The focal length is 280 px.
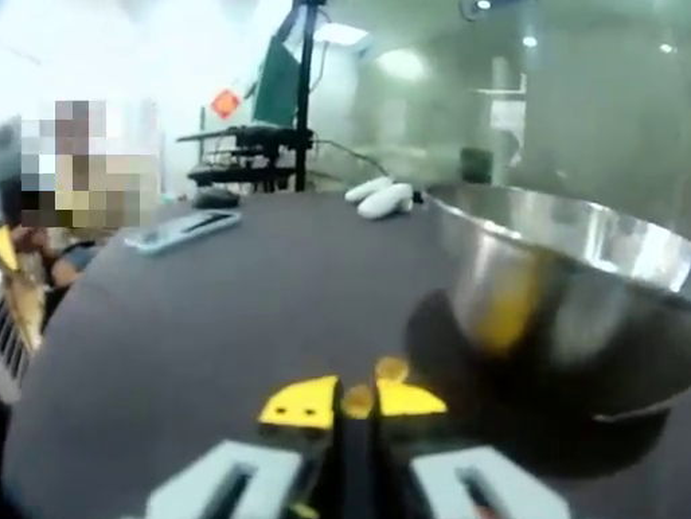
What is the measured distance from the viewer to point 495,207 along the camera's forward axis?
169 mm

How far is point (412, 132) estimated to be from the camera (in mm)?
773

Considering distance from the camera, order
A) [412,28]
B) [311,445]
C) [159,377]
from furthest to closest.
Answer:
[412,28]
[159,377]
[311,445]

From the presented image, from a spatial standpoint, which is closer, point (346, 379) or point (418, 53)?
point (346, 379)

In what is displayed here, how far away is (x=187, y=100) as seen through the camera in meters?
2.563

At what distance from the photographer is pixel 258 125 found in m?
0.648

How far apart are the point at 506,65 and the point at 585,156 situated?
0.875ft

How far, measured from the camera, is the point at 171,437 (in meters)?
0.085

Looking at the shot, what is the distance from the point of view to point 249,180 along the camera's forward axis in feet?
5.186

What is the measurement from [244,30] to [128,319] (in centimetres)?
342.3

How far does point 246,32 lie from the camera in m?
2.216

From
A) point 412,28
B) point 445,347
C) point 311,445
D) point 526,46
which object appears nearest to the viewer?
point 311,445

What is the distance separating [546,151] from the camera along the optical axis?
0.417 metres

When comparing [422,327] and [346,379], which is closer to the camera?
[346,379]

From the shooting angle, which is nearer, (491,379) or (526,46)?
(491,379)

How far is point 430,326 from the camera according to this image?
176mm

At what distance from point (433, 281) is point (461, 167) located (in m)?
0.511

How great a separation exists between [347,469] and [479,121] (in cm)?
68.6

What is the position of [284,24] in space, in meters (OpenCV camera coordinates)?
(-0.152, -0.551, 0.487)

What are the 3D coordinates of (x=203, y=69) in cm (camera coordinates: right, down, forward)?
(-164.3, -213.9, 238.5)

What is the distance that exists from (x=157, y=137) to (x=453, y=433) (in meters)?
3.561

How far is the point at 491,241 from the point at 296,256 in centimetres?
22.9

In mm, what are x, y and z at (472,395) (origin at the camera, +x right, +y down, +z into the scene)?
(61, 67, 117)
